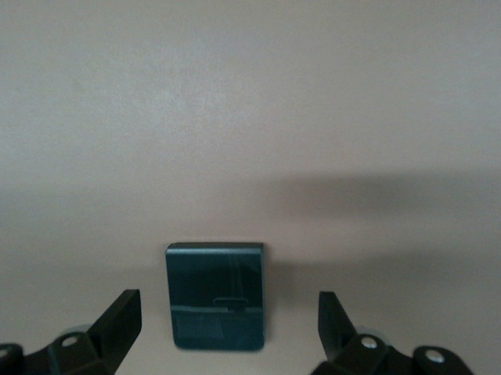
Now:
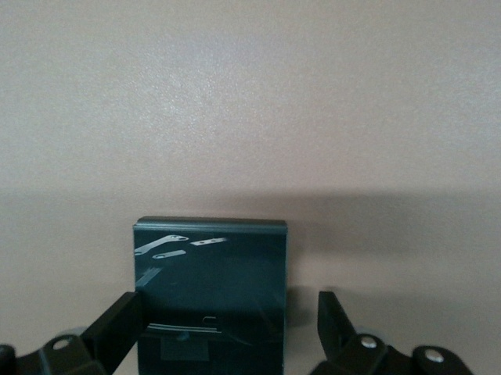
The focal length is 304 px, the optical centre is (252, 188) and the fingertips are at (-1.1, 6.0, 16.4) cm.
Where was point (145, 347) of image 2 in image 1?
[173, 322]
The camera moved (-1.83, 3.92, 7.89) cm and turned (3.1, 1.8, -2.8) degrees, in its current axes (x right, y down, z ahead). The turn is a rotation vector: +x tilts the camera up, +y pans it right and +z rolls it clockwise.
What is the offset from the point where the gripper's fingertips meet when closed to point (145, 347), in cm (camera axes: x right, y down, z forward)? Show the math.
Match in image 1: (173, 322)
Lens distortion: small, but there's too little parallax to triangulate reliably
Depth by eye ≈ 14.6 cm
Right of the camera = (x - centre x) · depth / focal length = (145 - 252) · 14.6 / 304 = -5.1 cm
Down from the camera = (y - centre y) · depth / focal length = (347 - 188) · 14.6 / 304 = 7.6 cm
Offset = (right, down, depth) - fingertips = (-5.1, 7.6, 14.6) - (-1.1, 6.0, 16.4) = (-4.0, 1.6, -1.8) cm
Between the fingers? maybe
